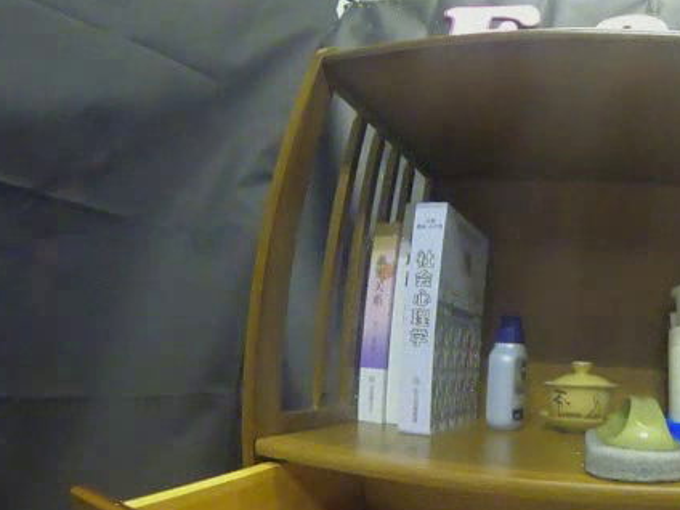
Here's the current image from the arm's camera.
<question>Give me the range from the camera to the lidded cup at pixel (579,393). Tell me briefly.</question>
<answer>Roughly 470 mm.</answer>
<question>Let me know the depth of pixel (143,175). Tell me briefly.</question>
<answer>1007 mm from the camera.</answer>
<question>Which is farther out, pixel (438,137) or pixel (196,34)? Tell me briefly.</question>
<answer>That would be pixel (196,34).</answer>
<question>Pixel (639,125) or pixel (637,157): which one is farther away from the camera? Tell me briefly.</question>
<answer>Pixel (637,157) lies farther out.</answer>
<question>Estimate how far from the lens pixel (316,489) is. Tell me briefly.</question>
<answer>421 mm or so.</answer>
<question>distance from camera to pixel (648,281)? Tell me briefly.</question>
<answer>Maybe 579 mm.</answer>
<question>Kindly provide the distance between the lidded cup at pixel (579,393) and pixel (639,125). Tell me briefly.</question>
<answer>Somewhere around 335 mm.</answer>
